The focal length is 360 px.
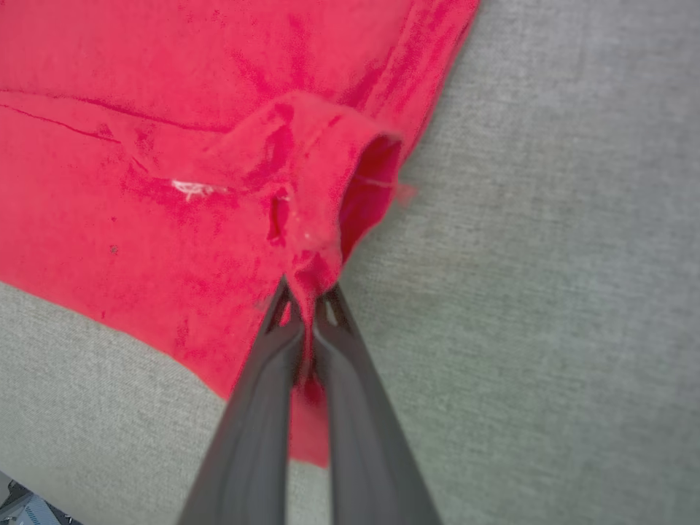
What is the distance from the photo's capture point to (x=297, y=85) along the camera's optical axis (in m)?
0.119

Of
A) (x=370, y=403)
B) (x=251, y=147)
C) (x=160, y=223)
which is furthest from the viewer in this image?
(x=160, y=223)

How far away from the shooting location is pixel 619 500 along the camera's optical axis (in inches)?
4.52

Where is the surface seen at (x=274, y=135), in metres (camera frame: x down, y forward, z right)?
(-0.039, 0.107, -0.023)

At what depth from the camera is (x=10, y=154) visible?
13.9cm

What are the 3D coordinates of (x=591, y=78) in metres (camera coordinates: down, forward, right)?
(-0.054, 0.111, 0.071)

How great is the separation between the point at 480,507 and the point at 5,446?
0.754ft

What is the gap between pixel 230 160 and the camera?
0.111 m

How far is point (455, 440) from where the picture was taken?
0.120 m

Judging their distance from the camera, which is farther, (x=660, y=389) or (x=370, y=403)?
(x=660, y=389)

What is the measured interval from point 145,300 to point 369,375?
0.351 feet

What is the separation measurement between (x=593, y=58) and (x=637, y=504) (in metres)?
0.134

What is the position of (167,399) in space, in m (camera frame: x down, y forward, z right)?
(0.057, 0.138, -0.075)

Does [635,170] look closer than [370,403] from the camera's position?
No

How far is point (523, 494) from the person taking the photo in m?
0.119

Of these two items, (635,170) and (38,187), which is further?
(38,187)

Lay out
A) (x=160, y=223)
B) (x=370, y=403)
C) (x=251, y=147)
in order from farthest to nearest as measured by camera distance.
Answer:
(x=160, y=223), (x=251, y=147), (x=370, y=403)

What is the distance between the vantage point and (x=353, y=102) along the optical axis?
11.6 cm

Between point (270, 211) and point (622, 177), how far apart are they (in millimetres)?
105

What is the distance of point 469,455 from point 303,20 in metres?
0.154

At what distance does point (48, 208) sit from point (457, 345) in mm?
173

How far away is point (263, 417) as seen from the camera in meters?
0.060

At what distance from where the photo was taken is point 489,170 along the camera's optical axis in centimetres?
11.5
